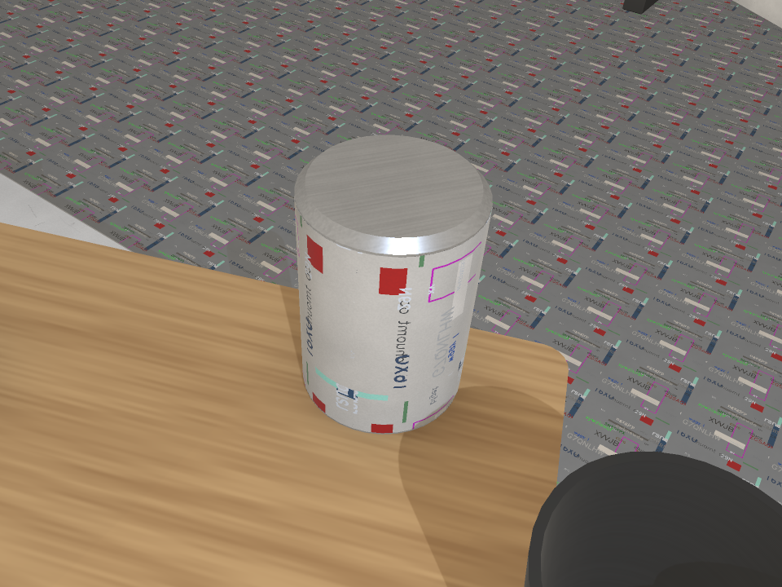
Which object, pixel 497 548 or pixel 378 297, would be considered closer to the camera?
pixel 378 297

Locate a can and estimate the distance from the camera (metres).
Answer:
[388,278], 0.245 metres

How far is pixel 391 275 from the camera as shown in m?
0.244

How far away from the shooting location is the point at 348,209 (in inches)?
9.76

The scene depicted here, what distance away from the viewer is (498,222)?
1946 millimetres

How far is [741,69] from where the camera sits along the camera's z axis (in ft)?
8.975

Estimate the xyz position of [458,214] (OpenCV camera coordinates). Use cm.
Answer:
(2.4, -2.8, 25.0)

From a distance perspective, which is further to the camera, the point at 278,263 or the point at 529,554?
the point at 278,263

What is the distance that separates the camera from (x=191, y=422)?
0.312m

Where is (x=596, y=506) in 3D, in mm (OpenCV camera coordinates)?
(59, 61, 203)

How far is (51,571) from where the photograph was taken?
0.261 metres

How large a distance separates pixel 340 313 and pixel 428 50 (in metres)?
2.629

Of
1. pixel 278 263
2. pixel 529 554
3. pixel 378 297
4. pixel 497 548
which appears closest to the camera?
pixel 529 554

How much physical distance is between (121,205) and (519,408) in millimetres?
1793

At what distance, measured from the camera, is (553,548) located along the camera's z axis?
0.200m

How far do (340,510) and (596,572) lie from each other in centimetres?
10.4

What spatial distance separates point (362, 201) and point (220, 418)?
0.126 metres

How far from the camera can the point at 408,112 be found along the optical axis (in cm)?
236.0
